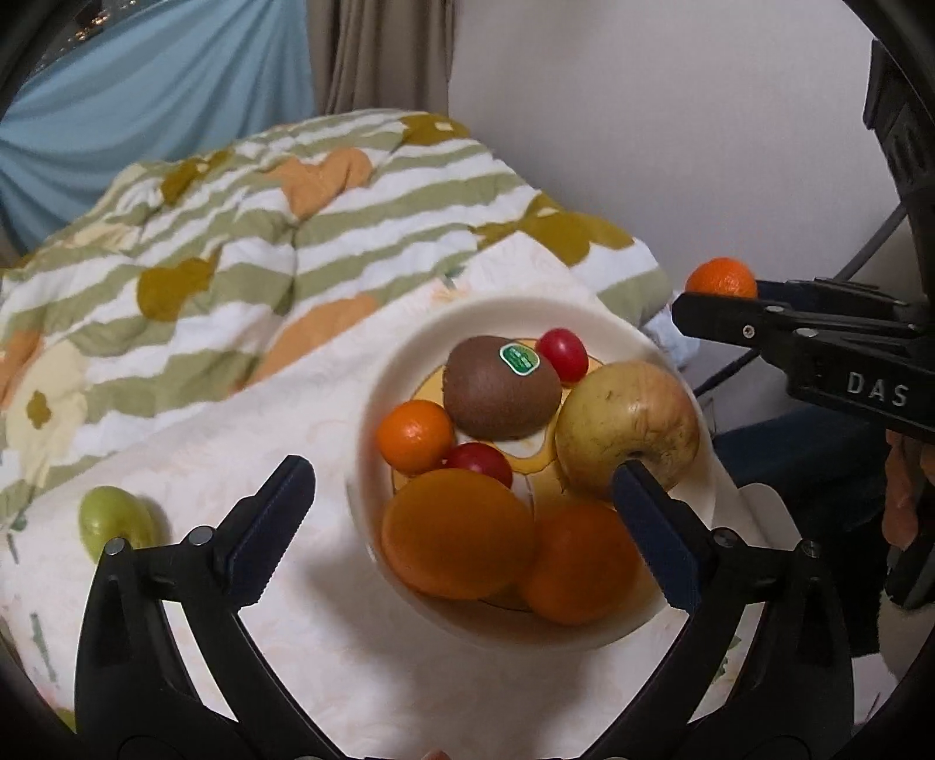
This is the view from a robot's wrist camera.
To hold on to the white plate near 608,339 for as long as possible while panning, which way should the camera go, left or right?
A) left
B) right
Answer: B)
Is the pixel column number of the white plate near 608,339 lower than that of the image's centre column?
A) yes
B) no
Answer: B)
